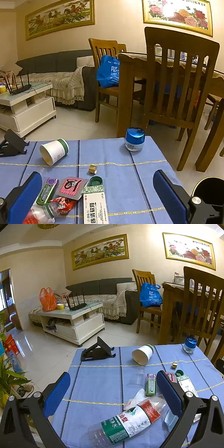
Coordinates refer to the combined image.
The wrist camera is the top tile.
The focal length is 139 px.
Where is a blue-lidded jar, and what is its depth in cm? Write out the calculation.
Location: (134, 138)
Edge pixels: (133, 152), (135, 127)
Span in the image = √((135 − 133)² + (152 − 127)²) = 25 px
Real span ≈ 7.9 cm
Depth = focal length × real span ÷ span in the image = 139 × 7.9 ÷ 25 = 43.9 cm
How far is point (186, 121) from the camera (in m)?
0.715
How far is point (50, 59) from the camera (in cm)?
234.7
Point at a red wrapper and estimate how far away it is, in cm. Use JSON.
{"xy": [64, 204], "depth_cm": 24.9}
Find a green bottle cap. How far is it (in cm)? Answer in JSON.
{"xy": [96, 181], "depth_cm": 32.6}
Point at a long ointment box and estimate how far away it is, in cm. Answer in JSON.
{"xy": [97, 221], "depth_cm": 21.7}
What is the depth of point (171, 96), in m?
0.684
